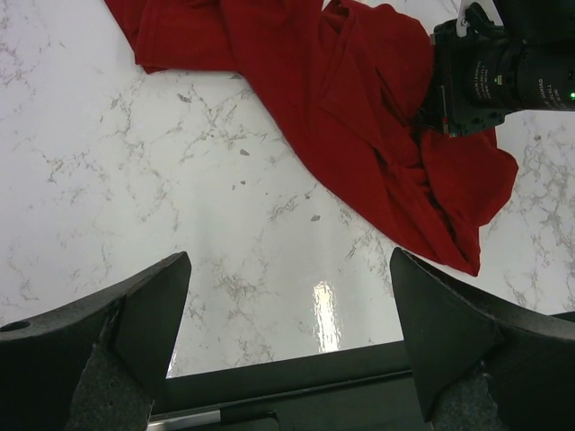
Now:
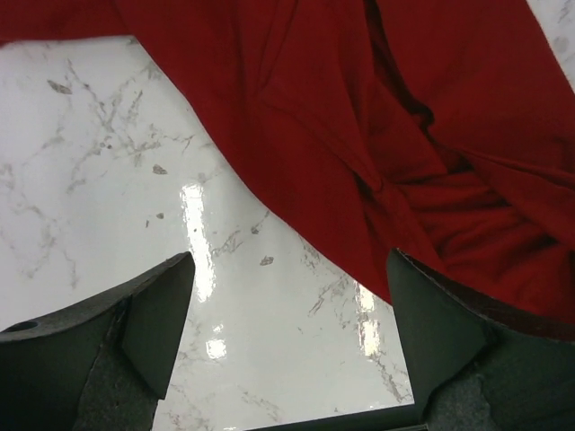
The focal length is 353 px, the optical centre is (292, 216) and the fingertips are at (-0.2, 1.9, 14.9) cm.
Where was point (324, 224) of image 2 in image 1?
[357, 189]
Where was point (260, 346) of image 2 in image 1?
[310, 283]
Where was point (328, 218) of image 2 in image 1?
[360, 185]
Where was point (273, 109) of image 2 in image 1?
[326, 114]
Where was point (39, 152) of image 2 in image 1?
[164, 135]
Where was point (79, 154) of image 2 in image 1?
[191, 139]
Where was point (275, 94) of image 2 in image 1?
[328, 103]
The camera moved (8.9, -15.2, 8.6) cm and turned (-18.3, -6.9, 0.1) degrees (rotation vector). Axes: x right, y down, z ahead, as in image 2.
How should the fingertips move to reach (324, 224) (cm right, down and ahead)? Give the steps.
In image 1: (357, 189)
Lens distortion: small
Corrected for the turn = (357, 189) rotated by (18.3, 6.9, -0.1) degrees = (410, 65)
Shift in y = 65 − 224 = -159 px
Pixels from centre = 65 − 216 = -151 px
Depth = (focal length × move down − pixels from centre × move ahead) / shift = (353 × (-15.2) − (-151) × 8.6) / (-159) = (-5365.6 − (-1298.6)) / (-159) = -4067 / (-159) = 25.6 cm
Right of the camera = (x − centre x) × depth / focal length = (324 − 292) × 25.6 / 353 = 2.3 cm
Down from the camera = (y − centre y) × depth / focal length = (224 − 216) × 25.6 / 353 = 0.6 cm
From the fingertips = (right, down, depth) − fingertips = (2.3, 0.6, 25.6) − (-0.2, 1.9, 14.9) = (2.5, -1.3, 10.7) cm
Between the fingers? no
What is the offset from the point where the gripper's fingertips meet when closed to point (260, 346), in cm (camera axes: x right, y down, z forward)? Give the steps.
In image 1: (310, 283)
Lens distortion: small
Corrected for the turn = (310, 283) rotated by (18.3, 6.9, -0.1) degrees = (353, 169)
Shift in y = 169 − 346 = -177 px
Pixels from centre = 169 − 216 = -47 px
Depth = (focal length × move down − pixels from centre × move ahead) / shift = (353 × (-15.2) − (-47) × 8.6) / (-177) = (-5365.6 − (-404.2)) / (-177) = -4961.4 / (-177) = 28.0 cm
Right of the camera = (x − centre x) × depth / focal length = (260 − 292) × 28.0 / 353 = -2.5 cm
Down from the camera = (y − centre y) × depth / focal length = (346 − 216) × 28.0 / 353 = 10.3 cm
From the fingertips = (right, down, depth) − fingertips = (-2.5, 10.3, 28.0) − (-0.2, 1.9, 14.9) = (-2.3, 8.4, 13.1) cm
Between the fingers? no
